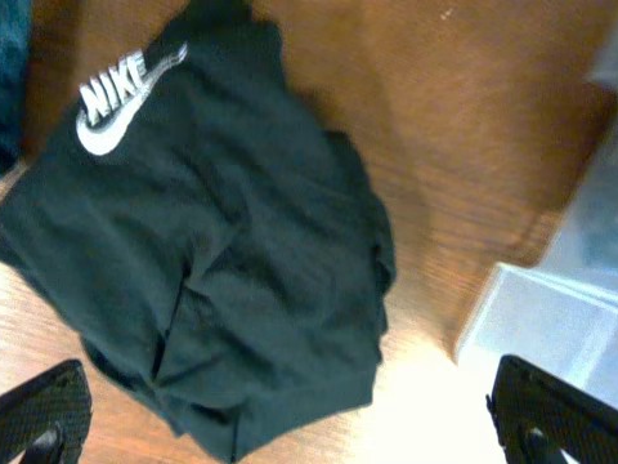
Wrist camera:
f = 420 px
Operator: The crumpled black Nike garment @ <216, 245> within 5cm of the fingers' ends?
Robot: nope
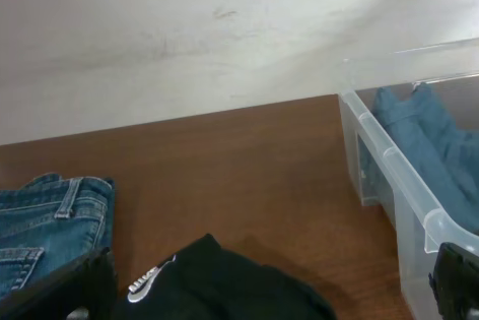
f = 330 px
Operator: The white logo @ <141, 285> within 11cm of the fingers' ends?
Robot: nope
